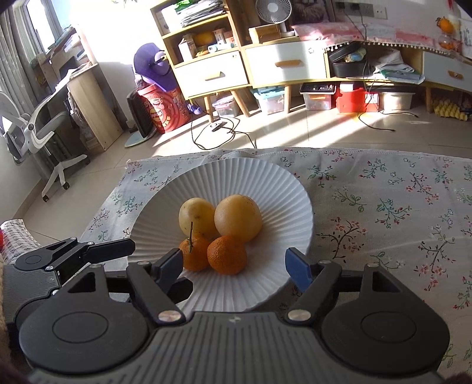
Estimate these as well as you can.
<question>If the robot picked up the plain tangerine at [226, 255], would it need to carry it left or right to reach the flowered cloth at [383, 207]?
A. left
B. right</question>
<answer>B. right</answer>
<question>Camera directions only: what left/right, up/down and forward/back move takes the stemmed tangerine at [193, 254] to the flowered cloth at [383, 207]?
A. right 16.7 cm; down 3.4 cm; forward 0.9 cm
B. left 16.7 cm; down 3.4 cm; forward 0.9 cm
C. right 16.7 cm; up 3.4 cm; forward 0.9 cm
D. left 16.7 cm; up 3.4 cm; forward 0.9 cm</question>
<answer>C. right 16.7 cm; up 3.4 cm; forward 0.9 cm</answer>
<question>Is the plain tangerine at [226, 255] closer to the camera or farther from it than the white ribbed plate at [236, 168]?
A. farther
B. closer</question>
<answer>B. closer</answer>
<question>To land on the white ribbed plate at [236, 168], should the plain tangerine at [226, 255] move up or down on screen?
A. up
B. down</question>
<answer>A. up</answer>
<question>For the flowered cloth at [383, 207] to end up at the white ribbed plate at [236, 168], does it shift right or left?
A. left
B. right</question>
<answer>A. left</answer>
